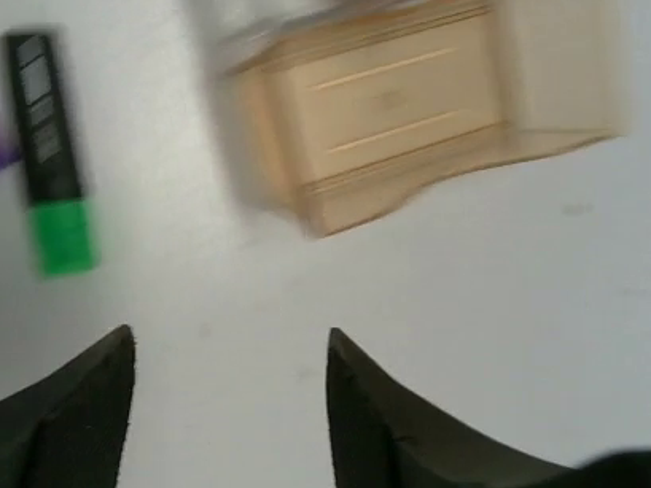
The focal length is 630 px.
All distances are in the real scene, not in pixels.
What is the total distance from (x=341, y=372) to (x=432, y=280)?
9.60 inches

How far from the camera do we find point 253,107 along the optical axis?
0.302 m

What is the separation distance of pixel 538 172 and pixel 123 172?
23.3cm

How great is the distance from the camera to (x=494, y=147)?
35.8cm

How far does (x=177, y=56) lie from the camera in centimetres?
28.4

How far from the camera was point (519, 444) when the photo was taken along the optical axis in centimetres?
40.2

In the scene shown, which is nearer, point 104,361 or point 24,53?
point 104,361

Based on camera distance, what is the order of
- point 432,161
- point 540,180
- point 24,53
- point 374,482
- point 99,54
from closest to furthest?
point 374,482 < point 24,53 < point 99,54 < point 432,161 < point 540,180

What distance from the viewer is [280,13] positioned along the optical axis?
0.300m

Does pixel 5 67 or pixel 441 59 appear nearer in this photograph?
pixel 5 67

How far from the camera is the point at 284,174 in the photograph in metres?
0.313

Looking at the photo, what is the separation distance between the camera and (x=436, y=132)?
0.343 meters

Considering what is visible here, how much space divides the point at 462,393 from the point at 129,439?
195mm

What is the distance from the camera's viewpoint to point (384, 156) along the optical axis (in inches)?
13.11

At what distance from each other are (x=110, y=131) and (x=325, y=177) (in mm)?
108

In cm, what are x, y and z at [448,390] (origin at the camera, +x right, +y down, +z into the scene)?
(7.2, 8.7, 37.4)

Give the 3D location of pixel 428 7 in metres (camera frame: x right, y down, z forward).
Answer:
(0.052, -0.120, 0.329)

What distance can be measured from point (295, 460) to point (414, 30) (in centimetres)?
23.7

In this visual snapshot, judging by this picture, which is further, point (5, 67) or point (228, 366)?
point (228, 366)

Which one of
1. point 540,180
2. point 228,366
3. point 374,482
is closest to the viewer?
point 374,482

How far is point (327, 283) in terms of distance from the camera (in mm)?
332

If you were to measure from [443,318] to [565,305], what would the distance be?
0.282 ft

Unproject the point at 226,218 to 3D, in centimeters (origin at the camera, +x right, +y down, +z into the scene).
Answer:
(-4.9, -1.2, 30.5)
